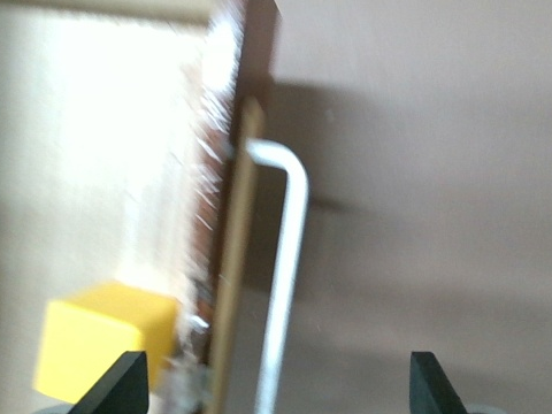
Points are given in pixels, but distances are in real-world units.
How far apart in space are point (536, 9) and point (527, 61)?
0.039 metres

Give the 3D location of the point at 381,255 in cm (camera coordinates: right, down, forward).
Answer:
(8.5, 3.9, 35.7)

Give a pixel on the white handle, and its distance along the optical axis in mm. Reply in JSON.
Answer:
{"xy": [276, 308], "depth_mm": 228}

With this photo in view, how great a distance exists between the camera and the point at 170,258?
10.78 inches

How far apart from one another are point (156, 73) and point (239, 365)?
255 millimetres

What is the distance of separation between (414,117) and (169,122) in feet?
0.617

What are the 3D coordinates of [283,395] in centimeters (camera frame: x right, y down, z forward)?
(0.7, 16.2, 38.7)

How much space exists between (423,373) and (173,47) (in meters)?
0.223

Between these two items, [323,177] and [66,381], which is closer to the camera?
[66,381]

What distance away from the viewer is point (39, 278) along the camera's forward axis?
0.293 meters

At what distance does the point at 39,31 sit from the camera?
27.5cm

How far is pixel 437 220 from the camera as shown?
1.126 feet

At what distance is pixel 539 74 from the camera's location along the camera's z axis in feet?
1.039

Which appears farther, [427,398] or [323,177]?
[323,177]

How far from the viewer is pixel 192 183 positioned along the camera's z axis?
268 millimetres

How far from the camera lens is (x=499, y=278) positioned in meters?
0.334

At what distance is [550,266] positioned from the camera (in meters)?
0.324

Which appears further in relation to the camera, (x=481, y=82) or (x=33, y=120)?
(x=481, y=82)
